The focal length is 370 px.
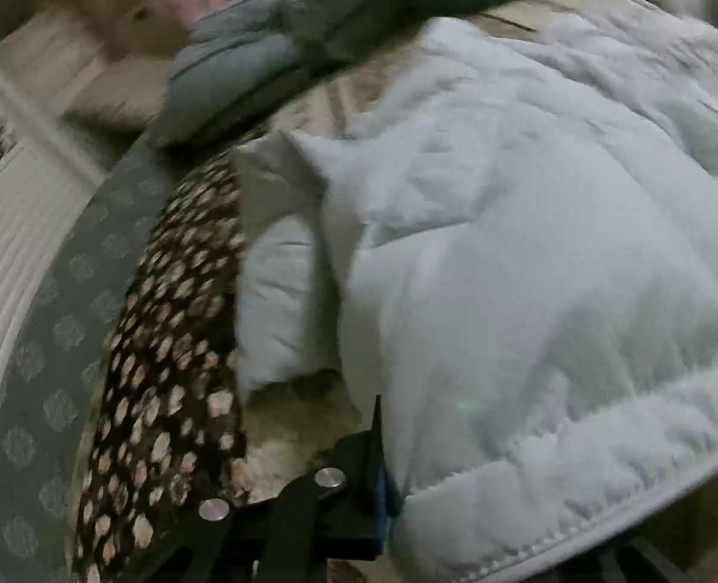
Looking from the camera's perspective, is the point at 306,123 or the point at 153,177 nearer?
the point at 306,123

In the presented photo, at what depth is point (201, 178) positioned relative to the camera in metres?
0.94

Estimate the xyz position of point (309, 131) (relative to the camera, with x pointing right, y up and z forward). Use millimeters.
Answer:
(-107, 329, 708)

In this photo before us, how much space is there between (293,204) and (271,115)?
2.450 feet

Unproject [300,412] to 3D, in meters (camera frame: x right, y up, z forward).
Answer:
(-0.057, -0.112, 0.332)

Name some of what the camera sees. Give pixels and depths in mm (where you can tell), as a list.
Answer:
- brown spotted strip (161, 366): 529 mm
- large pale blue-grey puffer jacket (552, 270)

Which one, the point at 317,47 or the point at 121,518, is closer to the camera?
the point at 121,518

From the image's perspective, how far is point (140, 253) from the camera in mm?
872

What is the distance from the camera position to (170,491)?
0.37 meters

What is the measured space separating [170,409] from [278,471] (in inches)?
9.67

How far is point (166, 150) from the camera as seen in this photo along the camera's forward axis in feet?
3.61

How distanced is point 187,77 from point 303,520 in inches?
48.45

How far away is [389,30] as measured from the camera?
863mm

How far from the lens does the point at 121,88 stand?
1.22 m

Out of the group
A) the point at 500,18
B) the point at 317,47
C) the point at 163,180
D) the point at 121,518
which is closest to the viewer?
the point at 121,518

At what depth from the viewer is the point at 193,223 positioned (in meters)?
0.78

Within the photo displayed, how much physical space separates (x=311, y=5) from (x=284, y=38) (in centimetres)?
12.7

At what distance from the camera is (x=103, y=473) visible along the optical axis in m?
0.47
